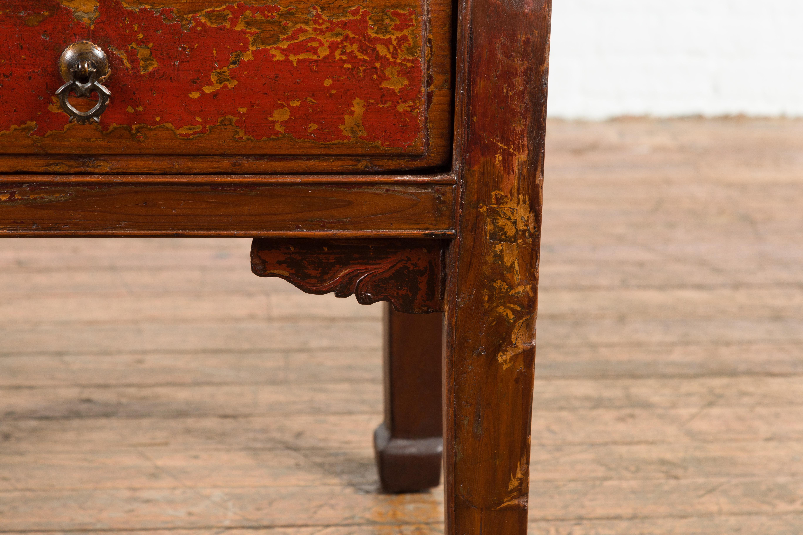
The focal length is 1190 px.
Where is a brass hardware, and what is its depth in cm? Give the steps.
Pixel: (83, 79)
Edges: (83, 41), (84, 123)
Size in pixels = sqrt((84 - 83)^2 + (123 - 41)^2) = 82 px
True size: about 5.4 cm
Distance from the camera = focal length * true size / size in pixels = 1190 * 5.4 / 82 = 78.4 cm
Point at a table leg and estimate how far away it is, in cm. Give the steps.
Pixel: (410, 403)
Edges: (407, 491), (413, 314)
Size in pixels = sqrt((413 - 407)^2 + (491 - 314)^2) = 177 px
True size: about 18.8 cm
Distance from the camera = focal length * true size / size in pixels = 1190 * 18.8 / 177 = 126.4 cm
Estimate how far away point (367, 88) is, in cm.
79.3
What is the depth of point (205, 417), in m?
1.49
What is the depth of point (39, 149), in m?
0.80
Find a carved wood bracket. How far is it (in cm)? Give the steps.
Pixel: (359, 269)
Edges: (251, 256), (442, 278)
Size in pixels = sqrt((442 - 251)^2 + (278 - 256)^2) = 192 px
True size: about 13.7 cm
Distance from the camera = focal length * true size / size in pixels = 1190 * 13.7 / 192 = 84.9 cm
